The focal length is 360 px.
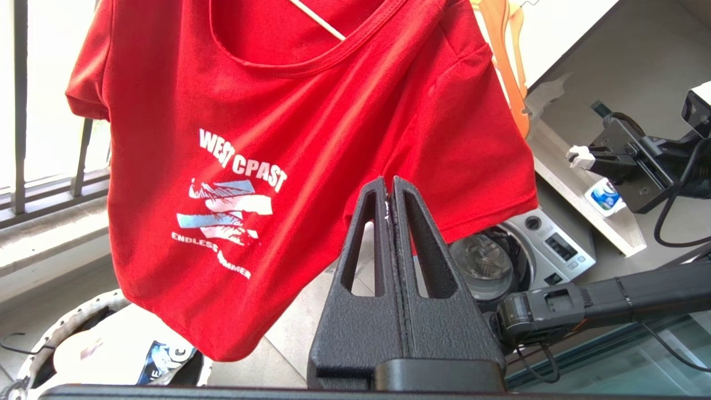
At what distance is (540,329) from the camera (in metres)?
0.597

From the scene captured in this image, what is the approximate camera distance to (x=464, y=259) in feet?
5.430

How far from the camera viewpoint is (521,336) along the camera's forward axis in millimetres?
620

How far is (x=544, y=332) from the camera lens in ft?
1.973

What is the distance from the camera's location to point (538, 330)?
1.961ft

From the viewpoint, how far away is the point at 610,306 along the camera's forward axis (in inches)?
21.92

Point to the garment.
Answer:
(250,111)

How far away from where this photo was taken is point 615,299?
0.559m

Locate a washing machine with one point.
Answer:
(532, 244)
